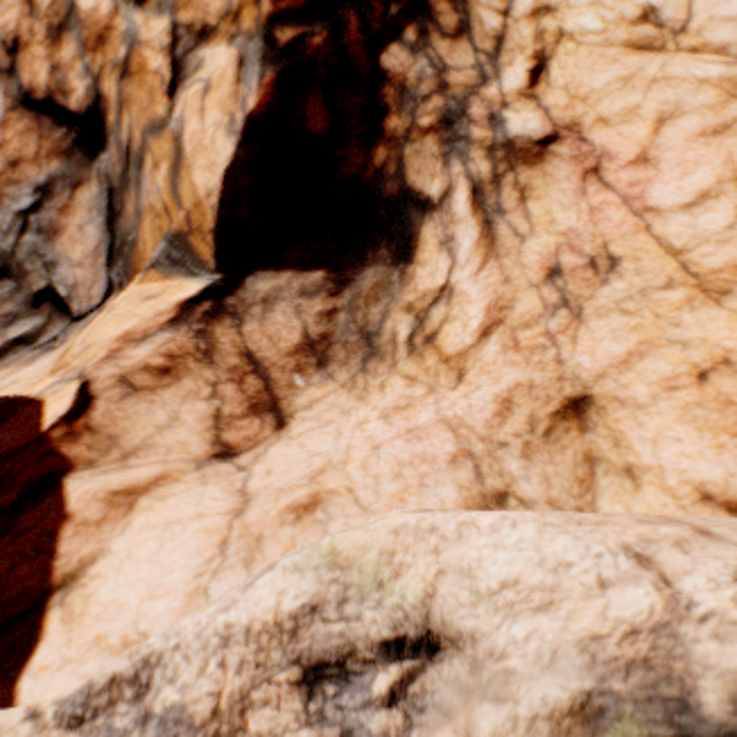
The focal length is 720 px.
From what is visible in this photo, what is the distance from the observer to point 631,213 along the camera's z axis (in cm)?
961

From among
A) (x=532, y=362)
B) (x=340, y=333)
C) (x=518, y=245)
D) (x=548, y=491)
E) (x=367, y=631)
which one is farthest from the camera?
(x=340, y=333)

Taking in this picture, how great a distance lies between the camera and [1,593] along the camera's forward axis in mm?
6797

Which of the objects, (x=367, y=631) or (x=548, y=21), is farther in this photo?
(x=548, y=21)

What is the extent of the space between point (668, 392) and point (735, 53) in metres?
6.43

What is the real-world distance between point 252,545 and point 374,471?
1467 mm

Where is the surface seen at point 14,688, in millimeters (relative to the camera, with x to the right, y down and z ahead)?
(-2781, 2555, 6013)

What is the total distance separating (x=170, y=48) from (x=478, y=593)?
10859 millimetres

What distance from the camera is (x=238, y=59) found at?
432 inches

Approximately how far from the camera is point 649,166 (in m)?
9.71

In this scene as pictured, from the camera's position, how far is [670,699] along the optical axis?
10.1 feet

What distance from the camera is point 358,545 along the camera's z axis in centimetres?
466

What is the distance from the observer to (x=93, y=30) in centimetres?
1322

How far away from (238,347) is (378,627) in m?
6.36

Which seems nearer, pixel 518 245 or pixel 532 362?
pixel 532 362

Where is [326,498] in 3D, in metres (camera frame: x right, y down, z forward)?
(-0.39, 1.33, 7.43)

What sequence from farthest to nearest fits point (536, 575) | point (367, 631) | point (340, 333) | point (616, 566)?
point (340, 333)
point (367, 631)
point (536, 575)
point (616, 566)

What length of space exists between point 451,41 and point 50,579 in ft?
30.4

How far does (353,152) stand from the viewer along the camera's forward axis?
1135cm

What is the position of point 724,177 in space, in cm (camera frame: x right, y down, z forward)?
(482, -256, 936)

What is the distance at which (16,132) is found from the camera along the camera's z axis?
47.4 feet

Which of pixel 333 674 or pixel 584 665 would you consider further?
pixel 333 674

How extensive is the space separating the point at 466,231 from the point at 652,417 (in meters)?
4.11
